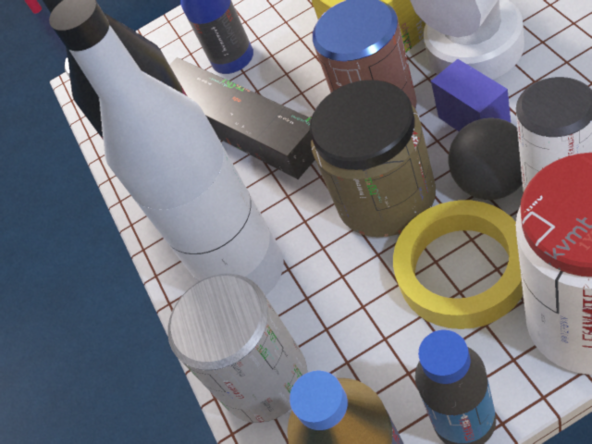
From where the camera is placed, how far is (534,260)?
0.49m

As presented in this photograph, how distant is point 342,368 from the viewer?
2.067 feet

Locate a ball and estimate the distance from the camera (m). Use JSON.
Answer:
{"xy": [487, 159], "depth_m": 0.627}

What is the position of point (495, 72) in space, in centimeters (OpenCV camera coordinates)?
(18.2, -13.6, 73.7)

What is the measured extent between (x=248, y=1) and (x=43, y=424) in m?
0.98

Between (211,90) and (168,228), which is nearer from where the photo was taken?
(168,228)

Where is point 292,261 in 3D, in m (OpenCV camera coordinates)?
(-0.003, 0.034, 0.699)

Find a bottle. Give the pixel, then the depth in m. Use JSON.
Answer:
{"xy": [455, 389], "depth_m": 0.497}

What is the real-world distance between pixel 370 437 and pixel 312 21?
0.52m

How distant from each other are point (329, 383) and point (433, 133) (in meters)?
0.35

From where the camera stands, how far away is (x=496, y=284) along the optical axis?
60.6 centimetres

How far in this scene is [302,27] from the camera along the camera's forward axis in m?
0.86

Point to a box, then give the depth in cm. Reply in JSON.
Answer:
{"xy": [250, 119], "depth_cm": 75.6}

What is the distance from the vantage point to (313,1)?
2.582ft

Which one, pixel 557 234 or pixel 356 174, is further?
pixel 356 174

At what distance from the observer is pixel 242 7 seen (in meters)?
0.91

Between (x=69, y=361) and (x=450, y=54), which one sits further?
(x=69, y=361)

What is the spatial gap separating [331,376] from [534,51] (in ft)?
1.44

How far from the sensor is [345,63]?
66.7 cm

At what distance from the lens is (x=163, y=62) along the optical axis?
23.71 inches
